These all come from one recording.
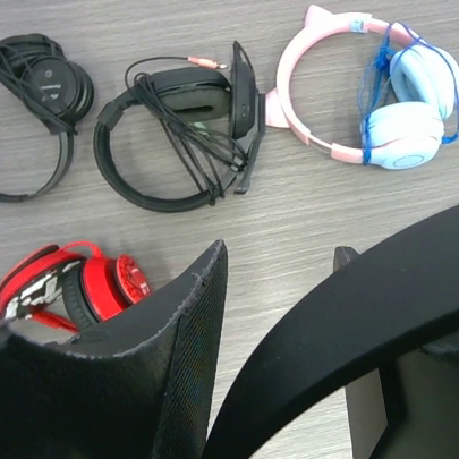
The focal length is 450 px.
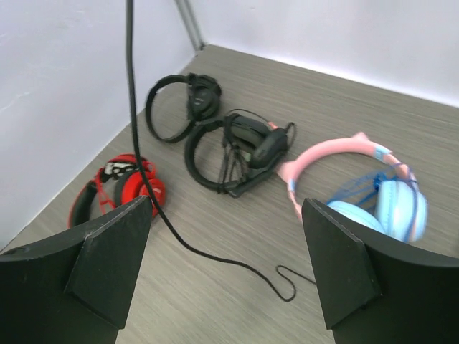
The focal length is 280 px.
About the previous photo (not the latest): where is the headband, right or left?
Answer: Right
